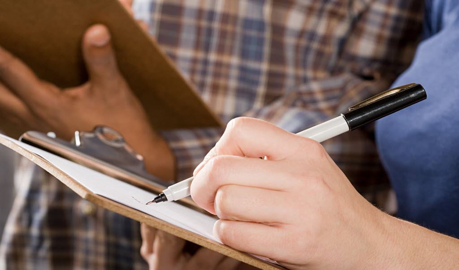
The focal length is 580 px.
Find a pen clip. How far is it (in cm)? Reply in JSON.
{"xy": [381, 96], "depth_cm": 27.4}
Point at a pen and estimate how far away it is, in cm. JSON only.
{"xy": [332, 127], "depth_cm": 26.5}
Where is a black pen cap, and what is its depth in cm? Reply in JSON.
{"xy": [383, 105], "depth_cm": 26.9}
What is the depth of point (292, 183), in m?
0.236
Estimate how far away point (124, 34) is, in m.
0.377
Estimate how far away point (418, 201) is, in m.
0.353
